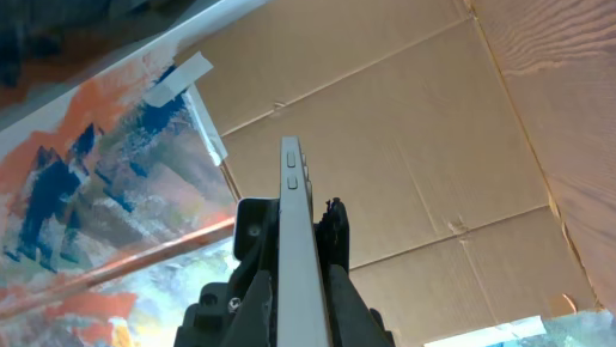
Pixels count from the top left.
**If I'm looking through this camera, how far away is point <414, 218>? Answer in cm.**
82.1 centimetres

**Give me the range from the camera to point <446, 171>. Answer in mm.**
787 millimetres

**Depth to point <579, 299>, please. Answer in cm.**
77.2 centimetres

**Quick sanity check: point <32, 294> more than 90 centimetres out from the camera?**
Yes

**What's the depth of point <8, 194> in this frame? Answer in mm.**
1060 millimetres

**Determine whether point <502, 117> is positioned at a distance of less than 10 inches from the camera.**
No

